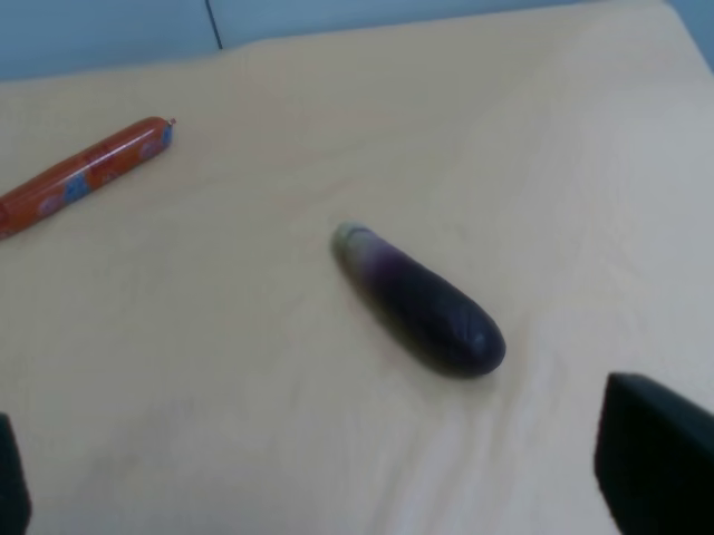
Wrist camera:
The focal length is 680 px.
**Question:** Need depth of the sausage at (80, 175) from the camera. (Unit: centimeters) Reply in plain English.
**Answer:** The camera is separated from the sausage at (80, 175) by 52.7 centimetres.

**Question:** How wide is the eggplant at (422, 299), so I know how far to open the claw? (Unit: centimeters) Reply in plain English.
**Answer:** From the image, the width of the eggplant at (422, 299) is estimated at 4.5 centimetres.

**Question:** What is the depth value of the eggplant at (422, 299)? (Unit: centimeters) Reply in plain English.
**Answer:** The eggplant at (422, 299) lies at roughly 42.2 centimetres from the camera.

